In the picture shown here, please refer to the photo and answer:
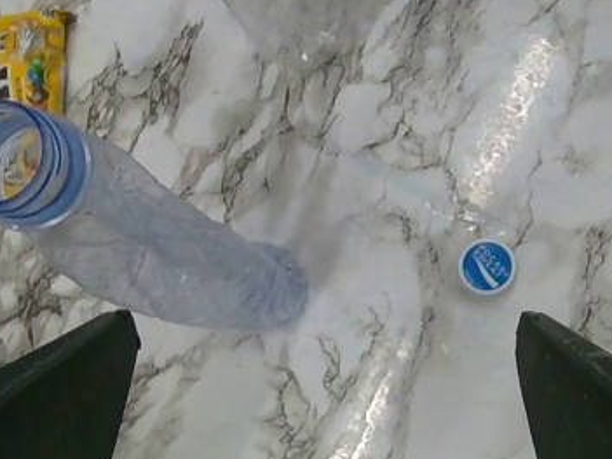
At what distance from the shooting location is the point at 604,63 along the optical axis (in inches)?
14.04

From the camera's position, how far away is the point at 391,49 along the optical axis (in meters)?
0.389

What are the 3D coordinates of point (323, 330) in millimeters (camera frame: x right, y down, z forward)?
(10, 54, 367)

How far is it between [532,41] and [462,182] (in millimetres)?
88

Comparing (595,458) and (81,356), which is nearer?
(595,458)

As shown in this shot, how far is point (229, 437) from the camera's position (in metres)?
0.369

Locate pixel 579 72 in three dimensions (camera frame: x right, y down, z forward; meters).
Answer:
(0.147, -0.084, 0.359)

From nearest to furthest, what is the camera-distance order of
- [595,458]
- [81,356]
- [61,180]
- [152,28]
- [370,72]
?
[595,458] < [81,356] < [61,180] < [370,72] < [152,28]

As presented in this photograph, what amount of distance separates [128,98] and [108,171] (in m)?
0.240

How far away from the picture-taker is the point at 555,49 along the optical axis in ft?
1.196

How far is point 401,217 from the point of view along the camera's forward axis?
1.209ft

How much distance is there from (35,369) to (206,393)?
10.79 inches

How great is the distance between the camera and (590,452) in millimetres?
100

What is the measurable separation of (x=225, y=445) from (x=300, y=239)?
11.8 centimetres

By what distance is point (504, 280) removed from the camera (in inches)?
13.13

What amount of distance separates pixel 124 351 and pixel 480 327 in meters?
0.238

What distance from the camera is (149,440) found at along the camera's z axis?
14.98 inches

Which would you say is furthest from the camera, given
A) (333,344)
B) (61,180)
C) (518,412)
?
(333,344)

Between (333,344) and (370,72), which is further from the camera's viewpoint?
(370,72)

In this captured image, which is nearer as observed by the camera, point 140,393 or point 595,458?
point 595,458

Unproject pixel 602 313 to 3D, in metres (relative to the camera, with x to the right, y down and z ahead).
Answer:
(0.149, 0.042, 0.333)

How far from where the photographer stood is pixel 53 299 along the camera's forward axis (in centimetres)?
41.3

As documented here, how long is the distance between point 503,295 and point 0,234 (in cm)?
30.2
